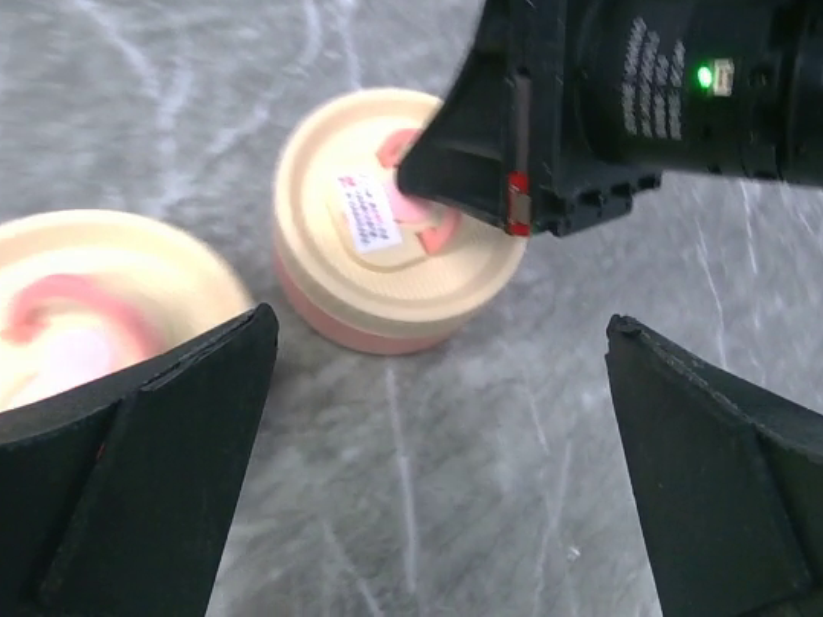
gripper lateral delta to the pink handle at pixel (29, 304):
14 cm left.
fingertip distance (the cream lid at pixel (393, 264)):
11 cm.
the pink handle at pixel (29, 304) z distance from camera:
19 cm.
